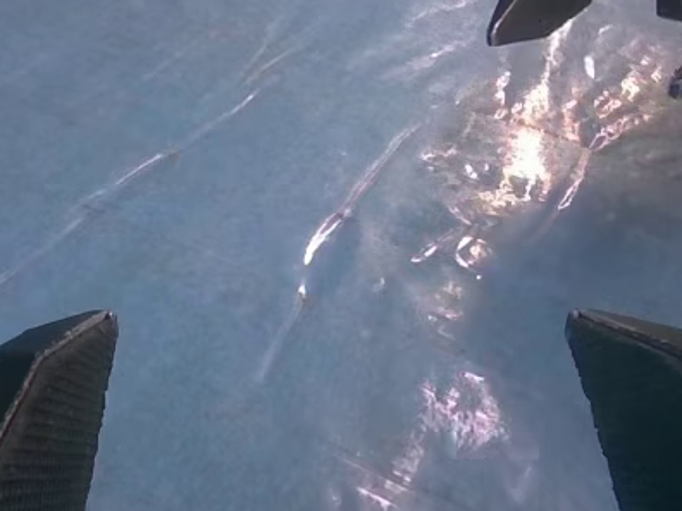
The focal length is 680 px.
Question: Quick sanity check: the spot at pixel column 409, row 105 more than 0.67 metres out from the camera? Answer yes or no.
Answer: No.

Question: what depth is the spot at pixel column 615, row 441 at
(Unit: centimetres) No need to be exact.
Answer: Approximately 9 centimetres.

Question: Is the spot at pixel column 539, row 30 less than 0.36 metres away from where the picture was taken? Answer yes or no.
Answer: Yes.

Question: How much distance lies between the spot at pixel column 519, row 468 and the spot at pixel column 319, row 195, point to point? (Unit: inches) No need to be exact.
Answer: 4 inches or so.

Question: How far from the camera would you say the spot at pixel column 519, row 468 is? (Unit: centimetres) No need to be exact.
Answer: It's roughly 16 centimetres from the lens.

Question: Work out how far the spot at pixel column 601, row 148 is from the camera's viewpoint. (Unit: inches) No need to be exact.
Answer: 11 inches, roughly.

